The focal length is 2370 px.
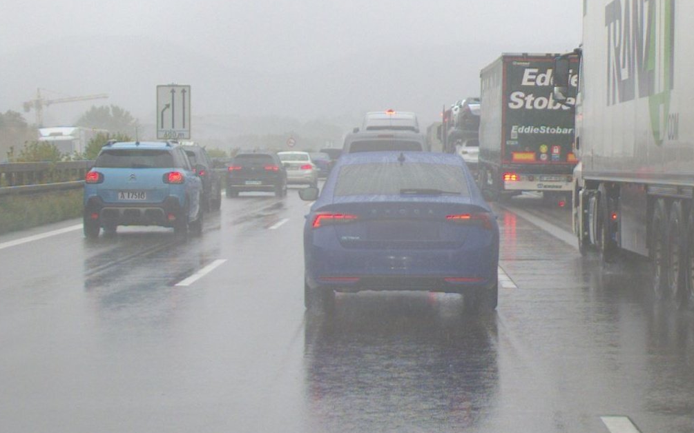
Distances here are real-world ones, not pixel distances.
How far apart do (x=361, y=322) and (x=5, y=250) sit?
13.9 m

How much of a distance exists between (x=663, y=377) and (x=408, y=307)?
379 centimetres

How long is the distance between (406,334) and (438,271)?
2.01ft

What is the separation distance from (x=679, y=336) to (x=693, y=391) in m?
0.42

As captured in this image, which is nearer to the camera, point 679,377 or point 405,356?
point 679,377

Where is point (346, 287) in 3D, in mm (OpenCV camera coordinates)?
(-6, 602, 20282)

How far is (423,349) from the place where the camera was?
20.3 m

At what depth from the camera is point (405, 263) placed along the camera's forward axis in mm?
20246

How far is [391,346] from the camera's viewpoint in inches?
798

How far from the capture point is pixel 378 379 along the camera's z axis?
20.3 m

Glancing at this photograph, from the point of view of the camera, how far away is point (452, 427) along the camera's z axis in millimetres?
20298

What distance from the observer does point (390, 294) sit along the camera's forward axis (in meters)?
20.3

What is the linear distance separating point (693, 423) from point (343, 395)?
13.8 feet

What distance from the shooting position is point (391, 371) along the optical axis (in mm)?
20257

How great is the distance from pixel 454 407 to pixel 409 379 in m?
0.46

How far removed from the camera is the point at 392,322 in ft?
66.7

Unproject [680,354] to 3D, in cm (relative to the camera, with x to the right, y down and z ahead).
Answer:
(239, 98, 1694)

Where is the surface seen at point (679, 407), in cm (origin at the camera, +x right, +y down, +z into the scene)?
(239, 137, 1698)

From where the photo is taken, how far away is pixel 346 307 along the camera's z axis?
20390mm
